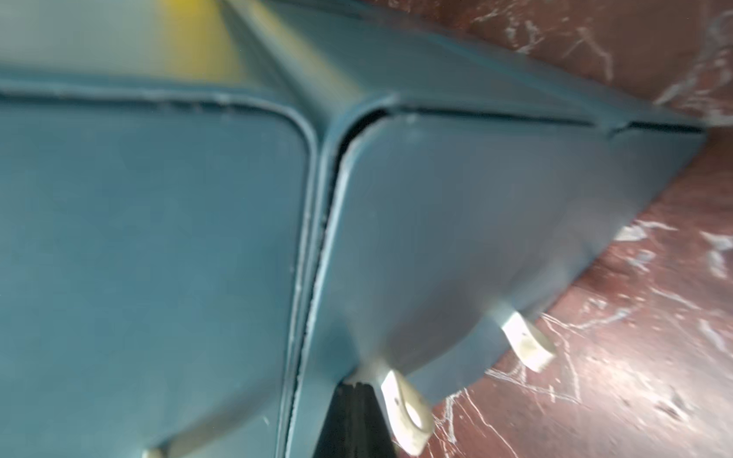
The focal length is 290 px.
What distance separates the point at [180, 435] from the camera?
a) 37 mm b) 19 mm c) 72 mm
c
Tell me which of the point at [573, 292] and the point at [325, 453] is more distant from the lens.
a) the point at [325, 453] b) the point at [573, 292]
b
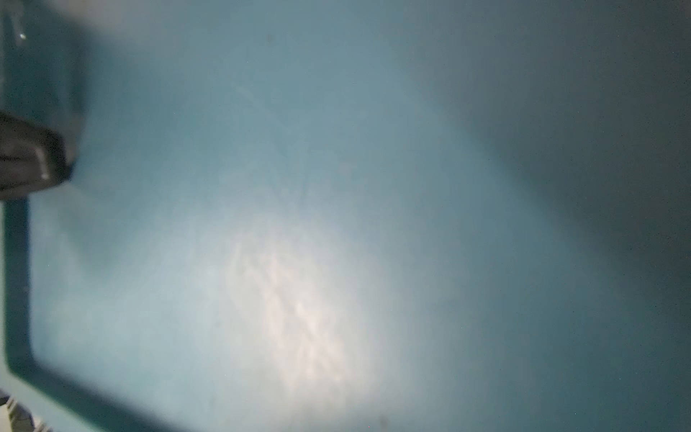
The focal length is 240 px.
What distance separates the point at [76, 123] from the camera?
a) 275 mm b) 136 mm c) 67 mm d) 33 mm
c
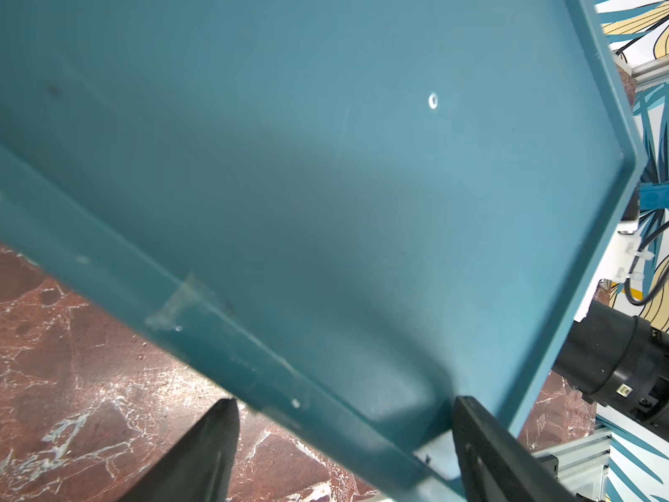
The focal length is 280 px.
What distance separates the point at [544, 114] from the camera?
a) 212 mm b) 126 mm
b
